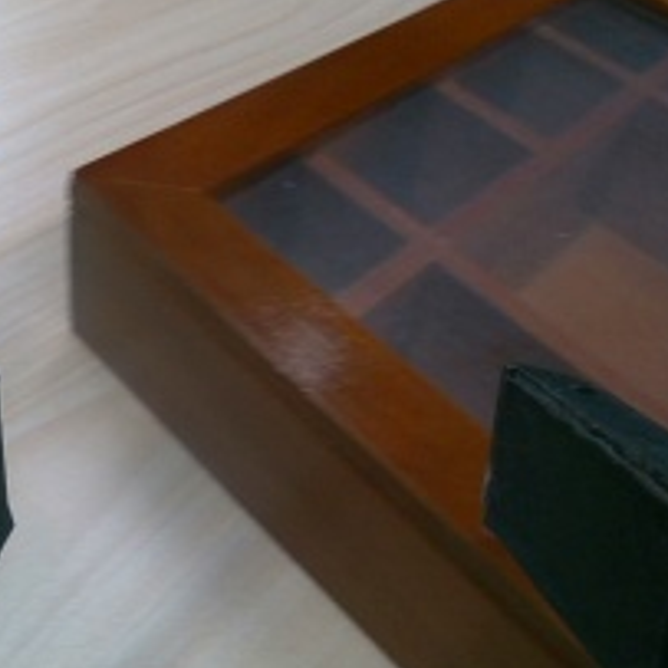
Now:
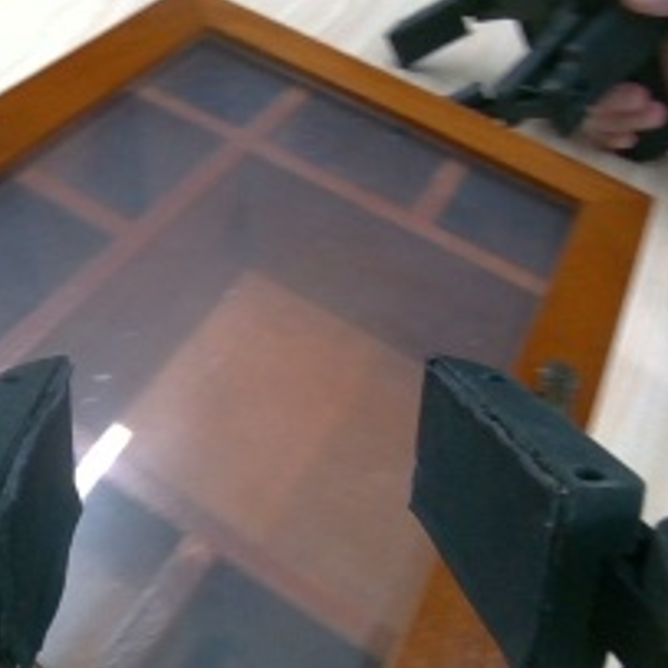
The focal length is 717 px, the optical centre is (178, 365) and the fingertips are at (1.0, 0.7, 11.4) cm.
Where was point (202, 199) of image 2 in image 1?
[607, 133]
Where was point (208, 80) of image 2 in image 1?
[603, 27]
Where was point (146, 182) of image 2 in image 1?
[554, 110]
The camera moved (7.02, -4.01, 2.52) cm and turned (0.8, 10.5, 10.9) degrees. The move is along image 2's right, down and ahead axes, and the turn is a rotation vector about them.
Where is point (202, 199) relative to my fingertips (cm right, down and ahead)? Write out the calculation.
Match in image 1: (607, 133)
Lens distortion: small
Corrected for the turn = (607, 133) rotated by (-0.8, -10.5, -10.9) degrees = (399, 103)
Parallax in x = 399 - 202 = 197 px
Pixels from centre = 399 - 178 = 221 px
Depth = (focal length · move right - pixels from centre · move ahead) / parallax = (717 · 7.02 - 221 · 2.52) / 197 = (5033.34 - 556.92) / 197 = 4476.42 / 197 = 22.7 cm
Right of the camera = (x - centre x) · depth / focal length = (202 - 178) · 22.7 / 717 = 0.8 cm
Down from the camera = (y - centre y) · depth / focal length = (199 - 365) · 22.7 / 717 = -5.3 cm
Offset = (right, down, depth) - fingertips = (0.8, -5.3, 22.7) - (1.0, 0.7, 11.4) = (-0.2, -6.0, 11.3) cm
Would closing now pinch that exact spot? no
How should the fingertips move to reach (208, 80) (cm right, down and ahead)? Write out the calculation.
Match in image 1: (603, 27)
Lens distortion: small
Corrected for the turn = (603, 27) rotated by (-0.8, -10.5, -10.9) degrees = (377, 8)
Parallax in x = 377 - 208 = 169 px
Pixels from centre = 377 - 178 = 199 px
Depth = (focal length · move right - pixels from centre · move ahead) / parallax = (717 · 7.02 - 199 · 2.52) / 169 = (5033.34 - 501.48) / 169 = 4531.86 / 169 = 26.8 cm
Right of the camera = (x - centre x) · depth / focal length = (208 - 178) · 26.8 / 717 = 1.1 cm
Down from the camera = (y - centre y) · depth / focal length = (80 - 365) · 26.8 / 717 = -10.7 cm
Offset = (right, down, depth) - fingertips = (1.1, -10.7, 26.8) - (1.0, 0.7, 11.4) = (0.1, -11.4, 15.4) cm
Would closing now pinch that exact spot? no
